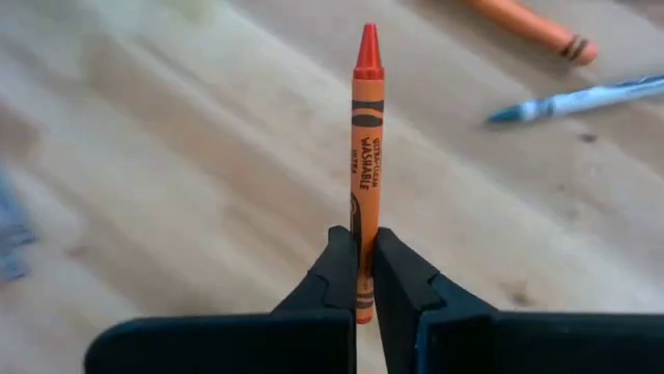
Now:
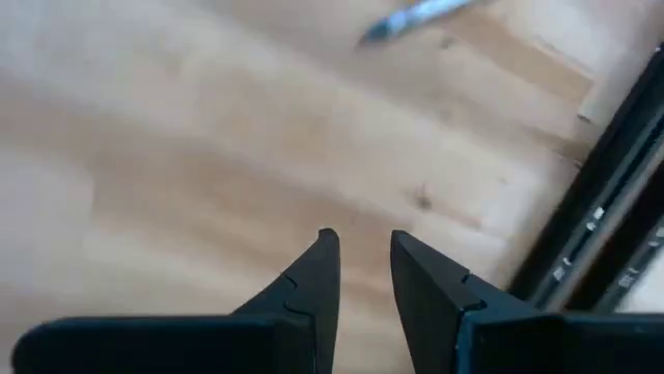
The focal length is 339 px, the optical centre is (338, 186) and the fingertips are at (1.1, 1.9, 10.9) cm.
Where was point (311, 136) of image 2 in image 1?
[416, 210]
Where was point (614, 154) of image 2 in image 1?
out of view
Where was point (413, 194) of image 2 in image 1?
[511, 289]
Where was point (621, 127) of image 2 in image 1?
out of view
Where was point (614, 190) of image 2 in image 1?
out of view
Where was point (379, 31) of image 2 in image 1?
[511, 115]
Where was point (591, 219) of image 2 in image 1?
out of view
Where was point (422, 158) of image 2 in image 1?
[530, 253]
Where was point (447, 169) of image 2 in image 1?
[558, 273]
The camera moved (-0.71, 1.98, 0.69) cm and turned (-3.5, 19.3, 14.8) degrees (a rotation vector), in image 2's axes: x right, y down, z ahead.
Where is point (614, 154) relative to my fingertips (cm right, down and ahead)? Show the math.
In image 1: out of view, so can't triangulate
Depth by eye ≈ 20.3 cm
Right of the camera ≈ 16.8 cm
Down from the camera ≈ -2.0 cm
Offset = (right, down, depth) - fingertips = (16.8, -2.0, 20.3) - (1.1, 1.9, 10.9) = (15.7, -3.9, 9.4) cm
If I closed now, would that point be between the fingertips? no
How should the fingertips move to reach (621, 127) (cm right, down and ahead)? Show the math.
In image 1: out of view, so can't triangulate
Depth by eye ≈ 20.2 cm
Right of the camera ≈ 17.1 cm
Down from the camera ≈ -3.6 cm
Offset = (right, down, depth) - fingertips = (17.1, -3.6, 20.2) - (1.1, 1.9, 10.9) = (16.0, -5.5, 9.3) cm
If I closed now, would that point be between the fingertips? no
